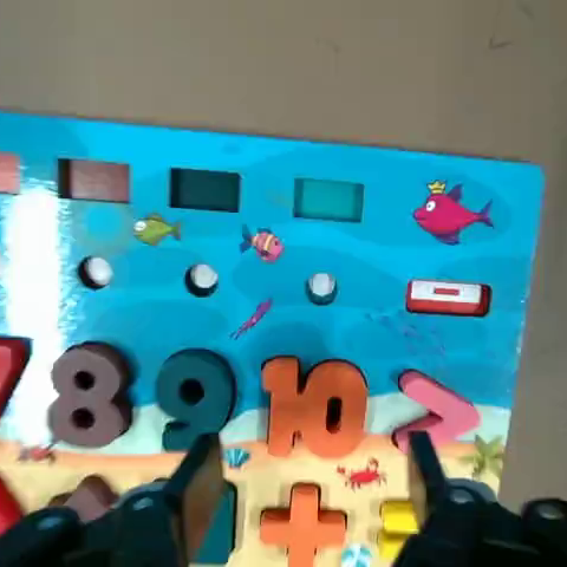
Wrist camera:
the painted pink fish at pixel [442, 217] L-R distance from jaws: Right by 5 cm
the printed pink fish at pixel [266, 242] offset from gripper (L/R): Left by 2 cm
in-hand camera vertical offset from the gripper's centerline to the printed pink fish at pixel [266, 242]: Up by 7 cm
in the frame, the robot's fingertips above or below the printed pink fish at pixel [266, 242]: Below
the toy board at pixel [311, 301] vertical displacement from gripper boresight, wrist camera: Up by 5 cm
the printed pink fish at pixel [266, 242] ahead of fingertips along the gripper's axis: 2 cm
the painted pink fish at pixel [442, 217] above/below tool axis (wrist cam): Up by 8 cm
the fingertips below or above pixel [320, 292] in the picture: Below
